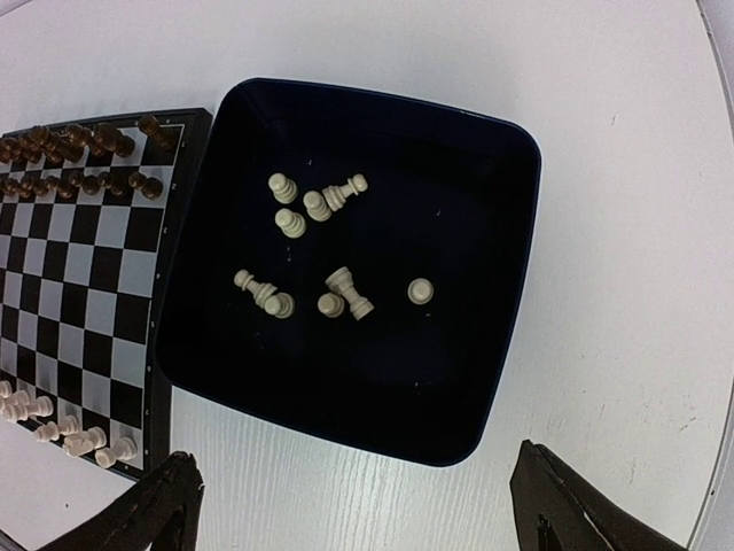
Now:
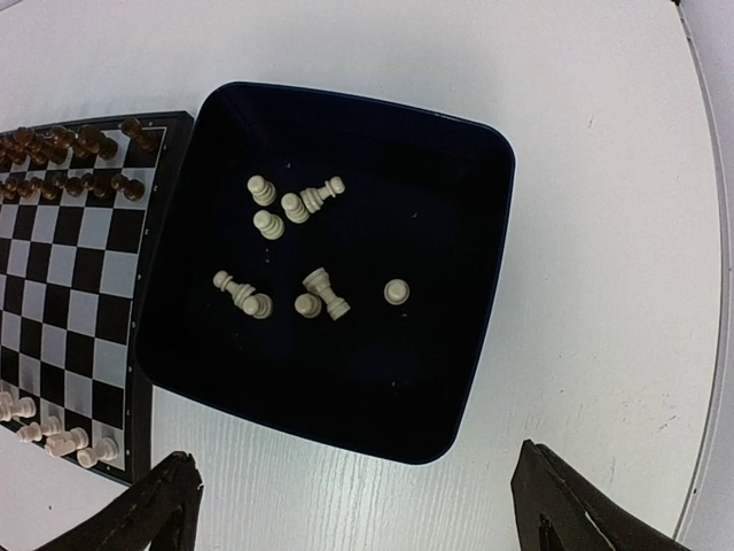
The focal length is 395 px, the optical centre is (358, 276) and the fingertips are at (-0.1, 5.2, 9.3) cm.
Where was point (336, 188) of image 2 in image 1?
[359, 185]
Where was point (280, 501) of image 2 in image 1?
[300, 500]
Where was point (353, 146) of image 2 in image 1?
[376, 143]
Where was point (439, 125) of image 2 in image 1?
[464, 122]
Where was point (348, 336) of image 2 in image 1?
[370, 336]
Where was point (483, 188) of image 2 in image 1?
[507, 186]
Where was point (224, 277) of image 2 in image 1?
[245, 276]
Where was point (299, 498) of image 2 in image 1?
[320, 498]
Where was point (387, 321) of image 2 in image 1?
[410, 321]
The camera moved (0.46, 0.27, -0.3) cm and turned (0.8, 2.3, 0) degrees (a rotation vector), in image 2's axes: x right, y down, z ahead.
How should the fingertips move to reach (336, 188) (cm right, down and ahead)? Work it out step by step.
Match in image 1: (359, 185)
Lens distortion: small
Corrected for the turn = (359, 185) rotated by (-0.8, -2.3, 0) degrees = (343, 191)
Shift in x = 343 - 336 = 7 px, too small to triangulate
Estimated depth ≈ 24.1 cm
Right of the camera = (x - centre x) × depth / focal length = (336 - 358) × 24.1 / 395 = -1.3 cm
Down from the camera = (y - centre y) × depth / focal length = (188 - 276) × 24.1 / 395 = -5.4 cm
From the fingertips = (right, down, depth) - fingertips = (-1.3, -5.4, 24.1) - (-0.1, 5.2, 9.3) = (-1.2, -10.6, 14.8) cm
Between the fingers? no
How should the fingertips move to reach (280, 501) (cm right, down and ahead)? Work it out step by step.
Match in image 1: (300, 500)
Lens distortion: too large to triangulate
Estimated depth ≈ 23.8 cm
Right of the camera ≈ -5.4 cm
Down from the camera ≈ 15.4 cm
From the fingertips = (right, down, depth) - fingertips = (-5.4, 15.4, 23.8) - (-0.1, 5.2, 9.3) = (-5.3, 10.2, 14.5) cm
Between the fingers? no
